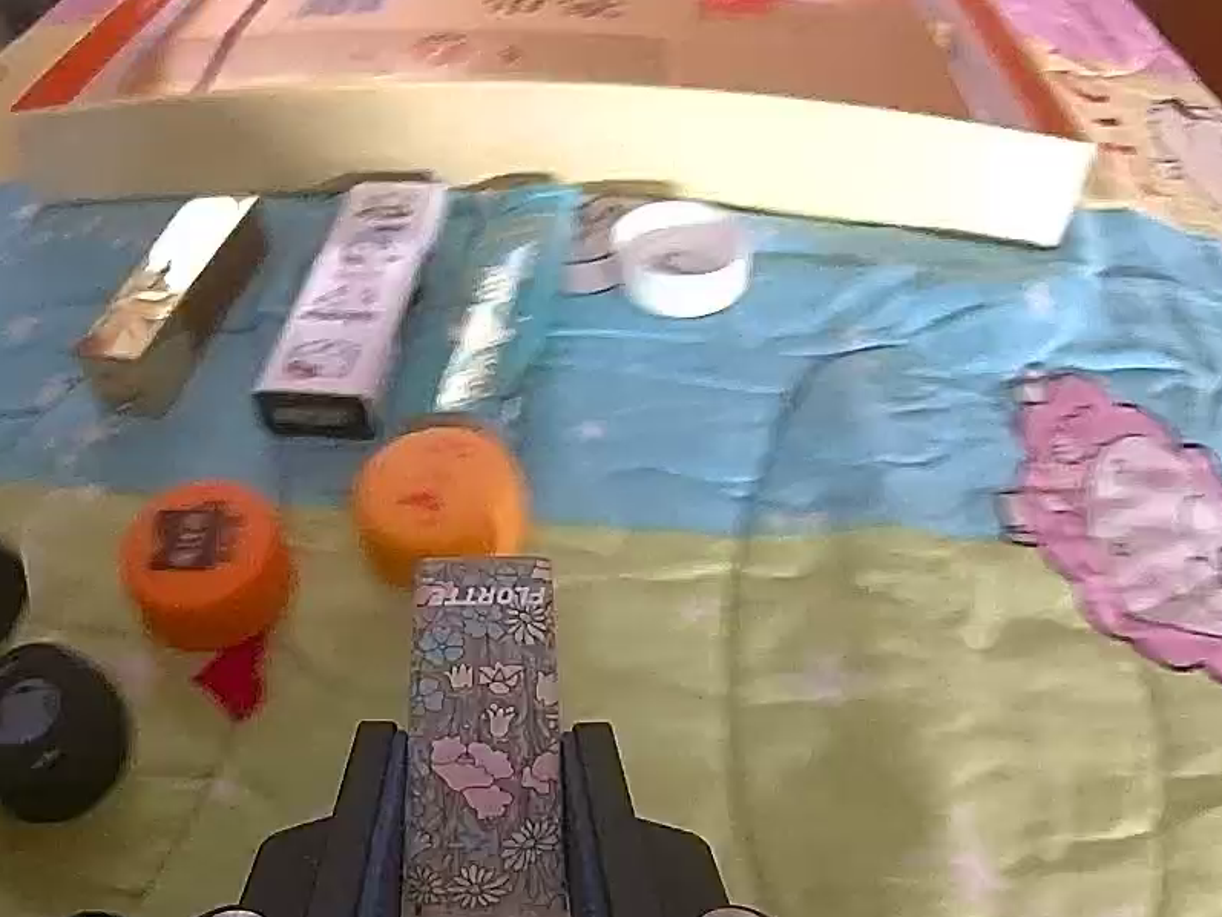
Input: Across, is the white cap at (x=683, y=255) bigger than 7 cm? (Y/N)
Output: N
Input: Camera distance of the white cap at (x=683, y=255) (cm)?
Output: 20.5
